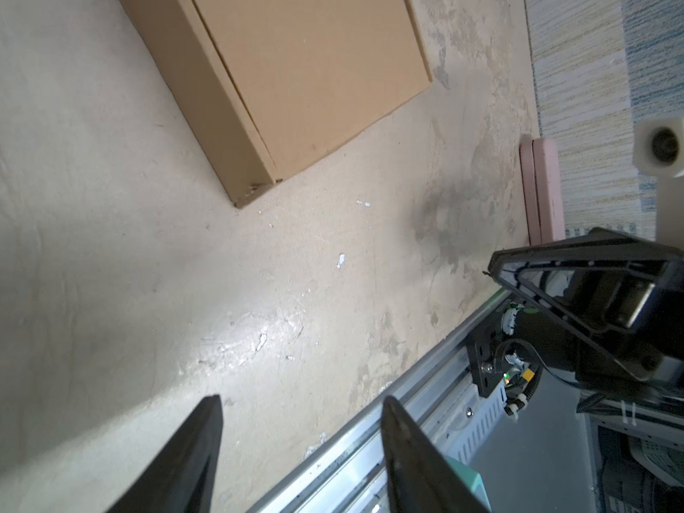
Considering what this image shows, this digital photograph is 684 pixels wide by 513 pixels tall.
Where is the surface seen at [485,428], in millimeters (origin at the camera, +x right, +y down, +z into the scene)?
(160, 183, 359)

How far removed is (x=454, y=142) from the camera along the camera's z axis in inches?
13.52

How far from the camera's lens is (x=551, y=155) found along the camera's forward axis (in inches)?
18.87

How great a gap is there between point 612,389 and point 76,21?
46.0 centimetres

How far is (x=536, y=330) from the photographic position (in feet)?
1.167

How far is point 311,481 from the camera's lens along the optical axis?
0.194m

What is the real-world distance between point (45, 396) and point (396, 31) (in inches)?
9.88

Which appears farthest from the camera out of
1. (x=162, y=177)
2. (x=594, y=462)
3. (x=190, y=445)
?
(x=594, y=462)

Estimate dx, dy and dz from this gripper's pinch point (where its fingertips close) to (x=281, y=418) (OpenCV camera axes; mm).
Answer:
(-25, 47, 83)

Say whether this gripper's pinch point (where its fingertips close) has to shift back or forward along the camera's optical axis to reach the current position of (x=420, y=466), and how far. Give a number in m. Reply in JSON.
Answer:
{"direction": "back", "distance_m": 0.026}

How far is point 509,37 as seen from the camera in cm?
47.3

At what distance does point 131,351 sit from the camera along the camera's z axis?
0.403 feet

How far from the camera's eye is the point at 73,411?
10.8 centimetres

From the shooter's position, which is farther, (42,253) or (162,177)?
(162,177)

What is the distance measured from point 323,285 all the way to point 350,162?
0.306ft

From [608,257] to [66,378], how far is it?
29.9 centimetres

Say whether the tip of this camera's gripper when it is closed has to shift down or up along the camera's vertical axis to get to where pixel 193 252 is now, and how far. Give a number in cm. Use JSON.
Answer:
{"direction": "up", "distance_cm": 5.0}

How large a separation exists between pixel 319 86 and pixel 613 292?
0.732 feet

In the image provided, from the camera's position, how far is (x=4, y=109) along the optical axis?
0.094 m

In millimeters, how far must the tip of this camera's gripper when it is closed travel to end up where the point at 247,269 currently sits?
91

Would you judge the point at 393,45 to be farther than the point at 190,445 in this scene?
Yes

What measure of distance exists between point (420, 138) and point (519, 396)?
1.103 ft

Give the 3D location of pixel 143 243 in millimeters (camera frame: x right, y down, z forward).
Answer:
(-97, -6, 127)

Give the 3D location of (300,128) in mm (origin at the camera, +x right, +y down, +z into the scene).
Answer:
(-20, -55, 129)

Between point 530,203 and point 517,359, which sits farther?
point 530,203

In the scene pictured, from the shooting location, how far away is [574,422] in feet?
1.937

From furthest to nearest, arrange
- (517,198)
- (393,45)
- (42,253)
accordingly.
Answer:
(517,198) > (393,45) > (42,253)
